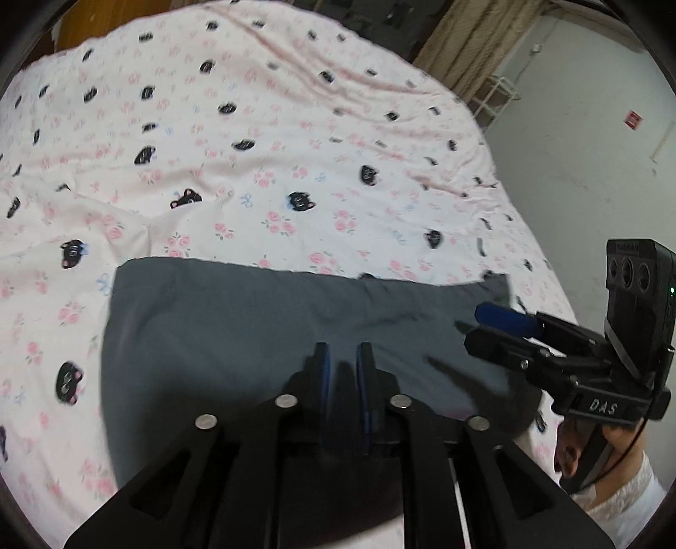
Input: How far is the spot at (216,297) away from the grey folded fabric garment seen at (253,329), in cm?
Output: I'd say 2.5 centimeters.
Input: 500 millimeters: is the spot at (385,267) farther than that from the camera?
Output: No
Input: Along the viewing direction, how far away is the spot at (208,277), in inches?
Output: The depth is 4.9 inches.
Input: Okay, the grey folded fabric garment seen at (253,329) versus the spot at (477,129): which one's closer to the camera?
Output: The grey folded fabric garment seen at (253,329) is the nearer one.
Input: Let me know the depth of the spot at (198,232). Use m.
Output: Somewhere near 0.199 meters.
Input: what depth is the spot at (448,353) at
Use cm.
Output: 15.5 centimeters from the camera.
